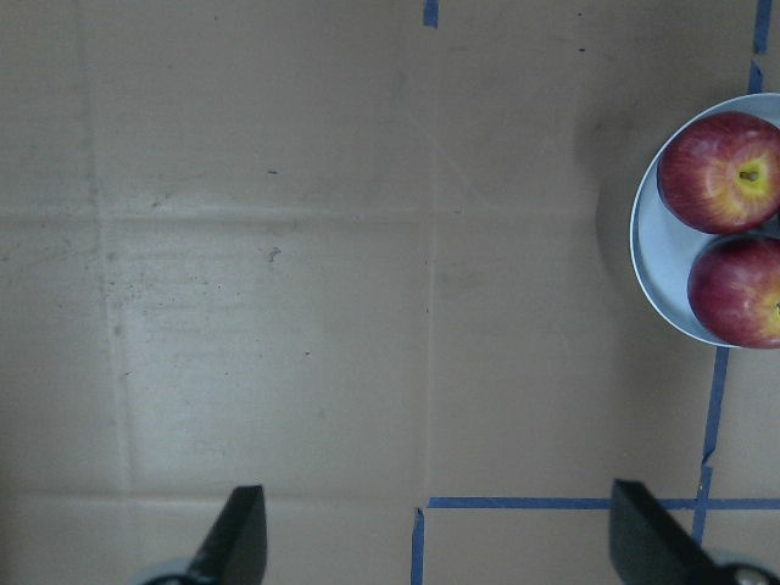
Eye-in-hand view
- So in this frame, is the plate at (667, 246) off to the left or the right of the gripper?
- right
- As seen in the frame, on which horizontal side of the fingertips is the apple at (719, 170)?
- right
